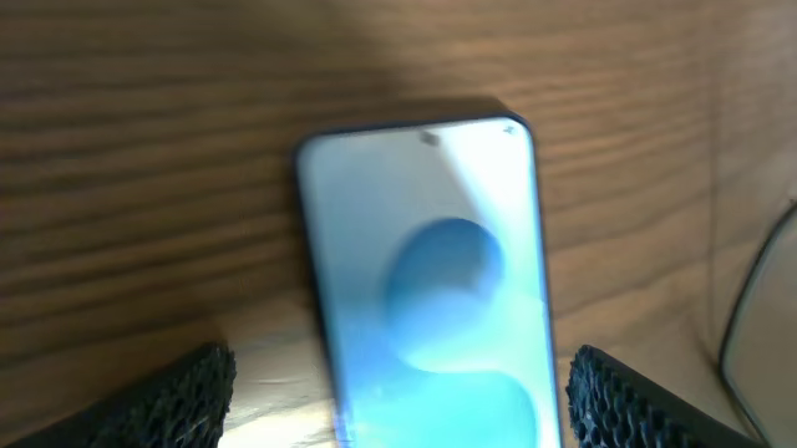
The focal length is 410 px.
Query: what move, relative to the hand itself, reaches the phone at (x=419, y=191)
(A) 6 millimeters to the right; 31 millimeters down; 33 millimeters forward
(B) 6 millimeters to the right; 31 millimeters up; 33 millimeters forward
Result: (B) 6 millimeters to the right; 31 millimeters up; 33 millimeters forward
